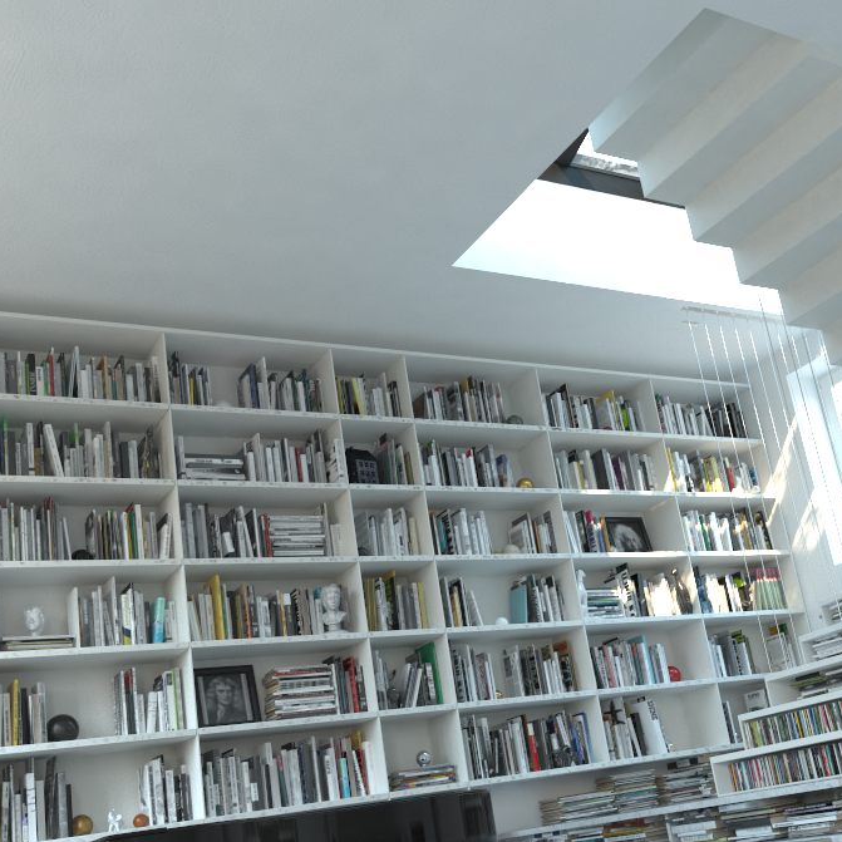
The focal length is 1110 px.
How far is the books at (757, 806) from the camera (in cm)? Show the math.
Endpoints: (718, 809), (795, 801)
Real span ≈ 29.2 cm
Apparent span = sqrt((795 - 718)^2 + (809 - 801)^2) = 77 px
Depth = focal length * real span / apparent span = 1110 * 29.2 / 77 = 420.9 cm
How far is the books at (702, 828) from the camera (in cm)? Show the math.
Endpoints: (671, 829), (726, 830)
Real span ≈ 21.8 cm
Apparent span = sqrt((726 - 671)^2 + (830 - 829)^2) = 55 px
Depth = focal length * real span / apparent span = 1110 * 21.8 / 55 = 440.0 cm
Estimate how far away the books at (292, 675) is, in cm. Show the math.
Endpoints: (264, 676), (332, 671)
Real span ≈ 31.7 cm
Apparent span = sqrt((332 - 264)^2 + (676 - 671)^2) = 68 px
Depth = focal length * real span / apparent span = 1110 * 31.7 / 68 = 517.5 cm
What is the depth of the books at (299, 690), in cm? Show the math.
Endpoints: (265, 692), (333, 689)
Real span ≈ 31.5 cm
Apparent span = sqrt((333 - 265)^2 + (692 - 689)^2) = 68 px
Depth = focal length * real span / apparent span = 1110 * 31.5 / 68 = 514.2 cm
